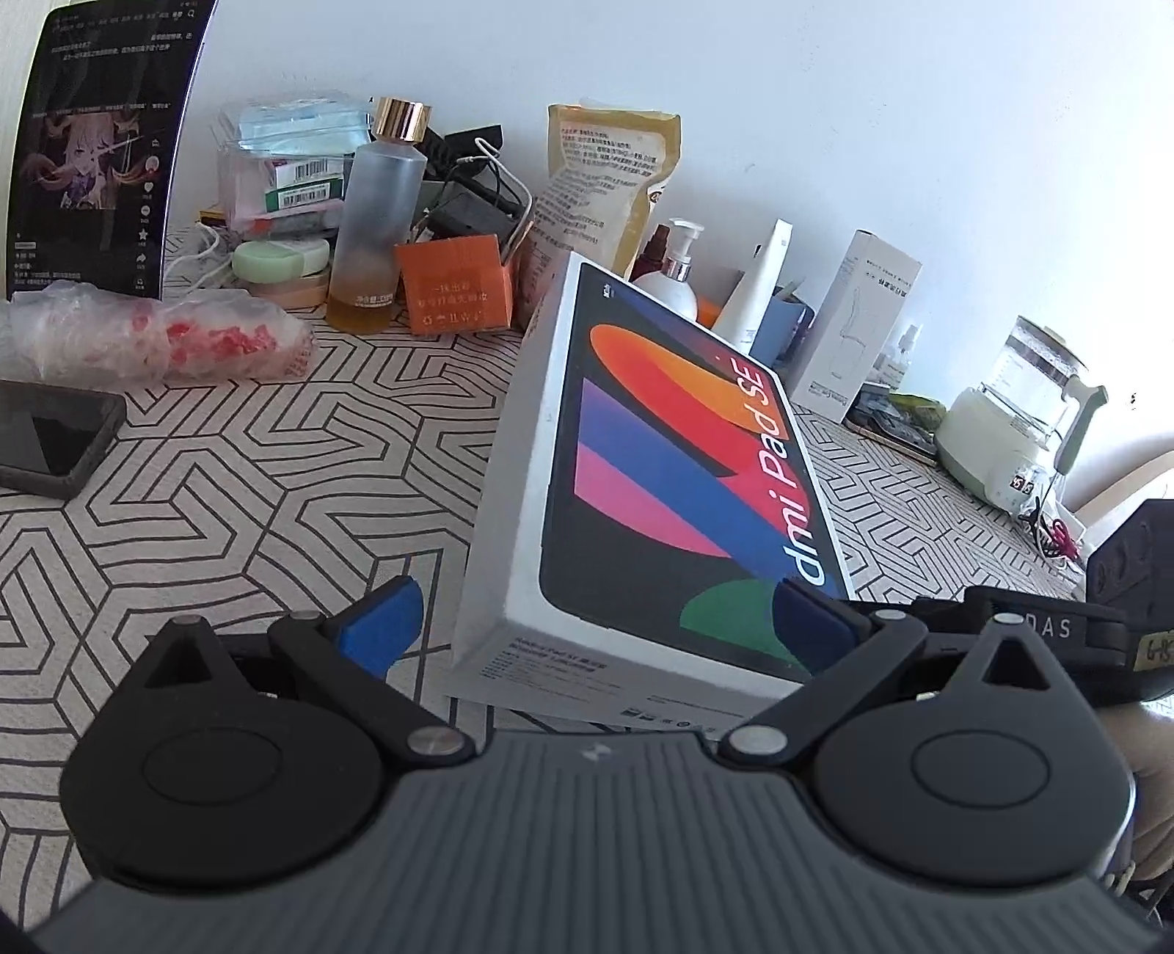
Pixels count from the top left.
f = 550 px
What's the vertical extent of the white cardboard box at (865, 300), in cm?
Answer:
19.7 centimeters
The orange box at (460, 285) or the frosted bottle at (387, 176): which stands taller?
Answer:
The frosted bottle
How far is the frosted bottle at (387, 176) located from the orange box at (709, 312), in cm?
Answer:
34.4 centimeters
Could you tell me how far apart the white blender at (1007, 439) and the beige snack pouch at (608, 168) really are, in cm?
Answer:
55.2 centimeters
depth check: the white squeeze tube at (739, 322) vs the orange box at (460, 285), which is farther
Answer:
The white squeeze tube
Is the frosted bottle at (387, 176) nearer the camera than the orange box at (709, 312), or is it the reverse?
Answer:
The frosted bottle
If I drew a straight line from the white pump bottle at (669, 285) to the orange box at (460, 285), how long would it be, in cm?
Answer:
21.1 centimeters
